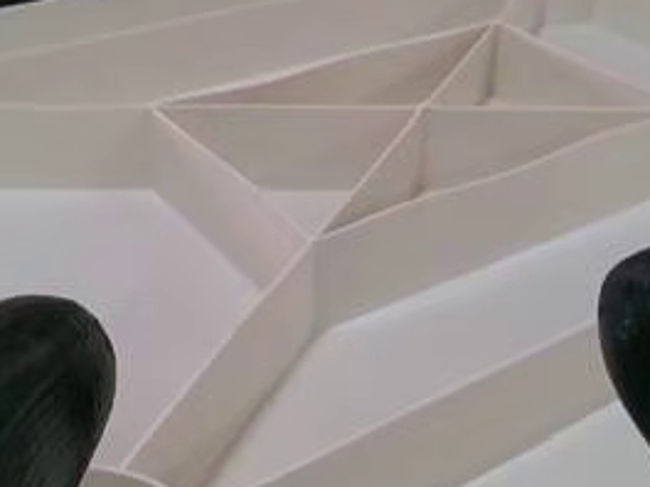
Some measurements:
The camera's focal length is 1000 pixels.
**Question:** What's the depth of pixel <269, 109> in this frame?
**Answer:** 306 mm

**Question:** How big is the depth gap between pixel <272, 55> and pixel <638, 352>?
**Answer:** 280 mm

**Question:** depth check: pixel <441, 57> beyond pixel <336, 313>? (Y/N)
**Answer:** Y

